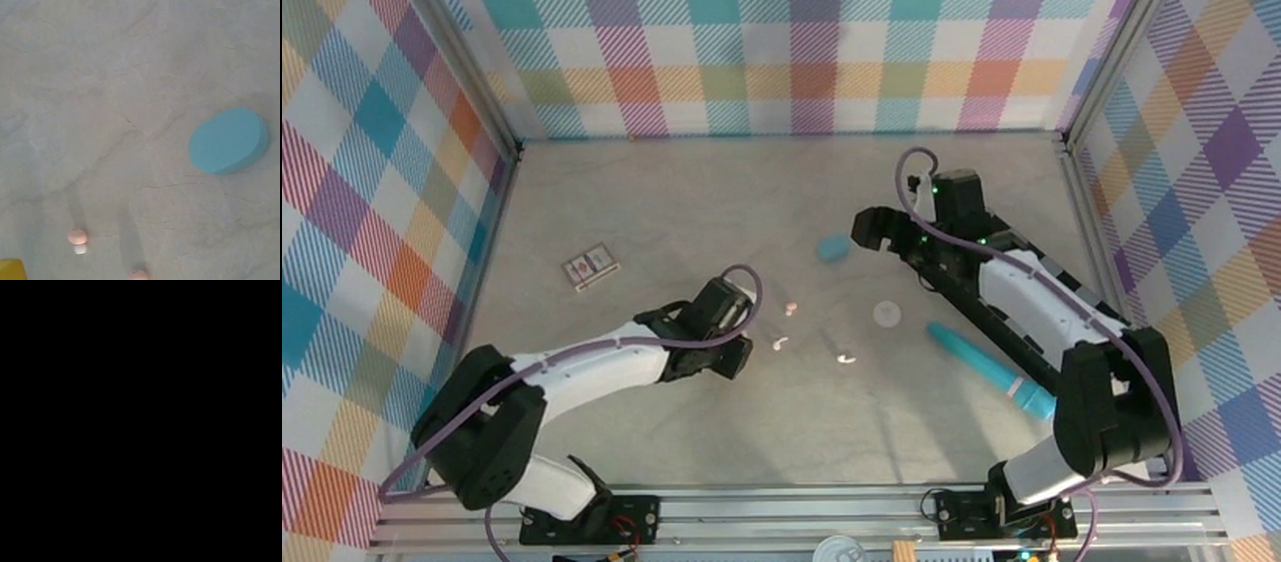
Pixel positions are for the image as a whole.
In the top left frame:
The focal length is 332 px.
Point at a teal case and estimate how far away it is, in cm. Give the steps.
Pixel: (229, 140)
Edge pixels: (191, 160), (266, 123)
Span in pixels = √((266 − 191)² + (160 − 123)²) = 84 px
Real span ≈ 6.1 cm
Distance = focal length × real span ÷ span in pixels = 332 × 6.1 ÷ 84 = 24.1 cm
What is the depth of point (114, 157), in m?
0.336
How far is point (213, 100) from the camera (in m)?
0.280
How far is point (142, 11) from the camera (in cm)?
35.5
